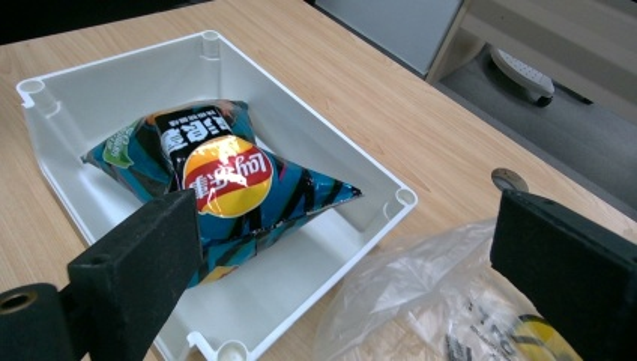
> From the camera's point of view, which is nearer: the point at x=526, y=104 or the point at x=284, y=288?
the point at x=284, y=288
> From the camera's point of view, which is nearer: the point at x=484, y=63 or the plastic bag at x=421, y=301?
the plastic bag at x=421, y=301
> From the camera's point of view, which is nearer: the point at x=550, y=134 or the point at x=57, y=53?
the point at x=57, y=53
